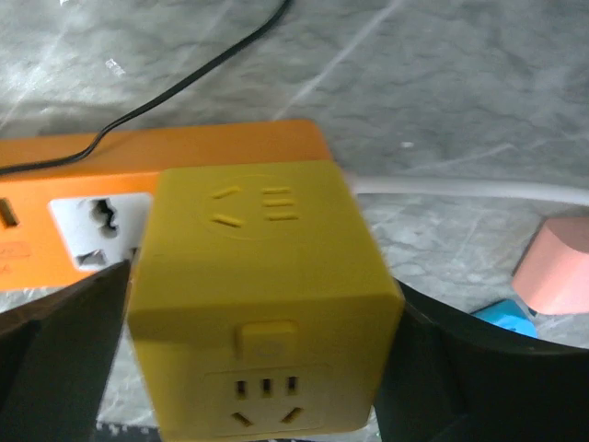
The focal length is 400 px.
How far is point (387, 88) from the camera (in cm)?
15.1
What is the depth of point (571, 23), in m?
0.14
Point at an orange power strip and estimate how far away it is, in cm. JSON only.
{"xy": [0, 234], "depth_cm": 13.7}
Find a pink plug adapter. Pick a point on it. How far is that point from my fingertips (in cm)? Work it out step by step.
Where the fingertips would meet: pixel (240, 269), depth: about 14.9 cm
Pink plug adapter: pixel (580, 261), depth: about 18.0 cm
Ahead = object depth - fingertip depth = 18.0 - 14.9 = 3.1 cm
Right of the fingertips: about 15.4 cm
Down from the fingertips: about 0.1 cm
Straight-line distance = sqrt(ahead^2 + right^2 + down^2) = sqrt(3.1^2 + 15.4^2 + 0.1^2) = 15.7 cm
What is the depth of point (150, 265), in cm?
8.9
